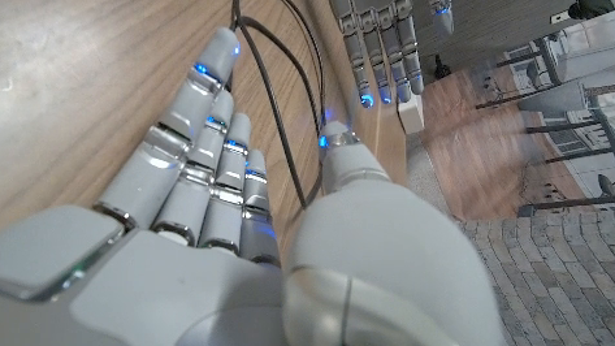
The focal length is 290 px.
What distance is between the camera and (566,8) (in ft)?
5.490

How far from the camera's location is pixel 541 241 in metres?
0.513

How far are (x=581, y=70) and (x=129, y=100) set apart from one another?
970 mm

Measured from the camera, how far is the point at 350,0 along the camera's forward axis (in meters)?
0.366

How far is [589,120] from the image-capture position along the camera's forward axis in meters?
0.649

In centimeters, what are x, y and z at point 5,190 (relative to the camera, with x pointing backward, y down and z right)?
(-9.0, 0.6, -10.7)

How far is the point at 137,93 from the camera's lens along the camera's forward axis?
14.2 centimetres

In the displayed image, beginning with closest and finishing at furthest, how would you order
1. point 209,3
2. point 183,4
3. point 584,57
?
1. point 183,4
2. point 209,3
3. point 584,57

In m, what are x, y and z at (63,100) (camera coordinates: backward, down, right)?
(-0.111, -0.028, -0.104)

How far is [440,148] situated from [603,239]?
32.6 centimetres

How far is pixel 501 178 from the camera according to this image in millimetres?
631

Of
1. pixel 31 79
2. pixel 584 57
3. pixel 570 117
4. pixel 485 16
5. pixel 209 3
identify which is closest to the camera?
pixel 31 79

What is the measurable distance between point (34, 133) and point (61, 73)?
0.028 metres

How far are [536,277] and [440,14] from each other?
389mm

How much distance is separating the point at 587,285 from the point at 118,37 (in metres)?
0.603

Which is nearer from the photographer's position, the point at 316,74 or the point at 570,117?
the point at 316,74

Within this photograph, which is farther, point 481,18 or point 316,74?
point 481,18

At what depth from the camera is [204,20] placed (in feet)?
0.659

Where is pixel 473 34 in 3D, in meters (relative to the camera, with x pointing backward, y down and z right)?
(-1.828, -0.745, 0.953)

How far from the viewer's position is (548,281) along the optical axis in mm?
466

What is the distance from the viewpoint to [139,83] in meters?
0.145

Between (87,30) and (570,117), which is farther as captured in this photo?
(570,117)
